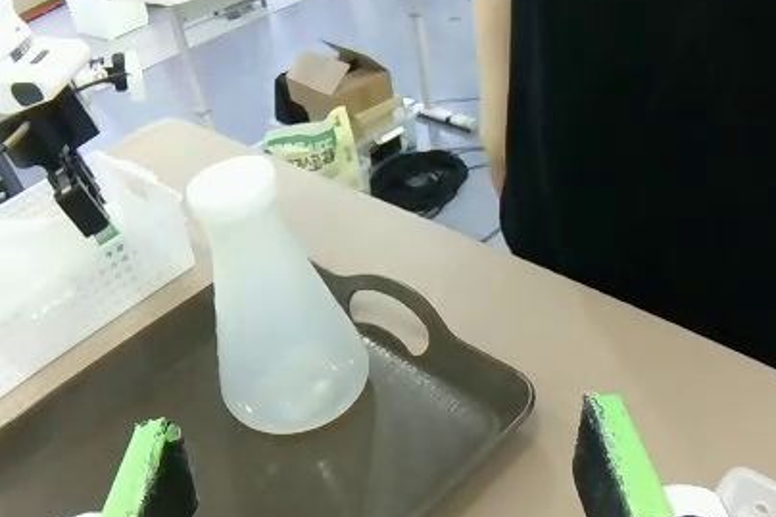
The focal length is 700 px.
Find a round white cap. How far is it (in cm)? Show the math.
Position in the image: (235, 189)
Edges: (190, 203), (275, 175)
Apparent size = √((275 - 190)² + (203 - 175)²) = 89 px
Physical size ≈ 4.9 cm
Distance from the camera = focal length · physical size / apparent size = 700 · 4.9 / 89 = 38.5 cm
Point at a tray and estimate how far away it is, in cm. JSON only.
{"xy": [298, 512], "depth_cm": 39.7}
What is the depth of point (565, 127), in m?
0.517
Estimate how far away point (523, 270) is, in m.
0.543
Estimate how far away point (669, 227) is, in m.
0.495
